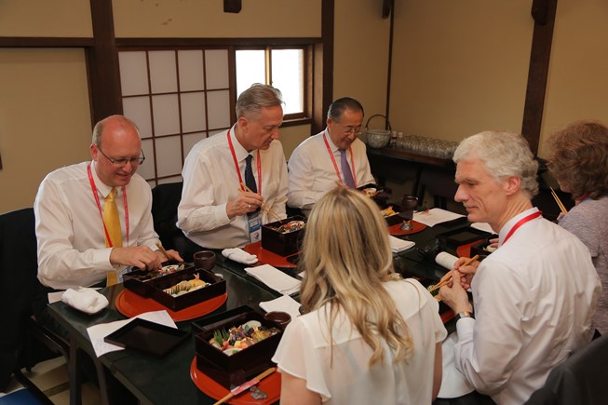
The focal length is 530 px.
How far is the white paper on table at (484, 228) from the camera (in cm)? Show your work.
Edges: (470, 225), (496, 233)
True size ≈ 14.1 cm
Size in pixels = √((496 - 470)² + (233 - 225)²) = 27 px
Depth = focal length × true size / size in pixels = 530 × 14.1 / 27 = 276.8 cm
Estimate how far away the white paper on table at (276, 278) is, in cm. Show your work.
Edges: (248, 267), (296, 292)
True size ≈ 22.1 cm
Size in pixels = √((296 - 248)² + (292 - 267)²) = 54 px
Depth = focal length × true size / size in pixels = 530 × 22.1 / 54 = 216.9 cm
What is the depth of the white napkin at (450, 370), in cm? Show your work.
Edges: (449, 335), (468, 394)
True size ≈ 18.5 cm
Size in pixels = √((468 - 449)² + (394 - 335)²) = 62 px
Depth = focal length × true size / size in pixels = 530 × 18.5 / 62 = 158.1 cm
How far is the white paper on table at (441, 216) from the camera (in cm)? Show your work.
Edges: (412, 219), (464, 216)
True size ≈ 29.5 cm
Size in pixels = √((464 - 412)² + (219 - 216)²) = 52 px
Depth = focal length × true size / size in pixels = 530 × 29.5 / 52 = 300.7 cm
